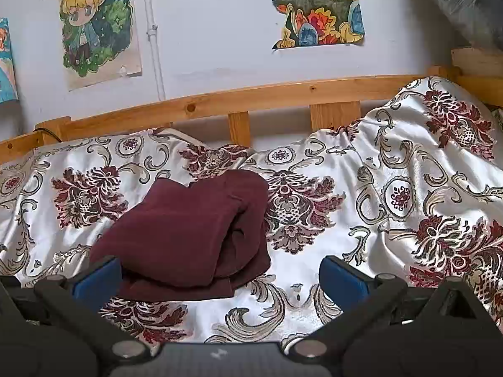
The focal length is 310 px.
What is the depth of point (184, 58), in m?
0.759
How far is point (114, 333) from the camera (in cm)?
6.1
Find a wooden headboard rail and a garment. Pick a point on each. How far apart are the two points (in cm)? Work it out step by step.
Wooden headboard rail: pixel (334, 100), depth ~ 65.4 cm
Garment: pixel (194, 242), depth ~ 33.7 cm
Difference in the image plane ~ 38.1 cm
Depth difference = 65.4 - 33.7 = 31.7 cm
Total distance = sqrt(difference in the image plane**2 + depth difference**2) = sqrt(38.1**2 + 31.7**2) = 49.6 cm
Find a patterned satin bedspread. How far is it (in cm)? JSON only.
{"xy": [429, 189], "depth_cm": 36.1}
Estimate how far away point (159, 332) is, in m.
0.290
